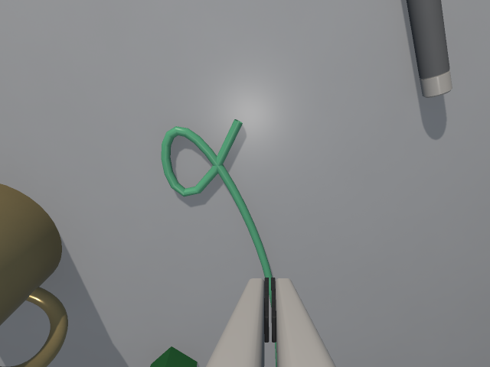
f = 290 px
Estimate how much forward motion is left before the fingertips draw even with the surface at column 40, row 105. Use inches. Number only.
3.5
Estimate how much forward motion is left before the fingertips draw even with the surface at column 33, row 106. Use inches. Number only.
3.5
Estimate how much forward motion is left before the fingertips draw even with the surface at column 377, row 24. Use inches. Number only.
3.9
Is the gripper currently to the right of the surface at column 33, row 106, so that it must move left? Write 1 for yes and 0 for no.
1
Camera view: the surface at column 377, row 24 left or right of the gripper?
right
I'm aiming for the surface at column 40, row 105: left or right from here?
left
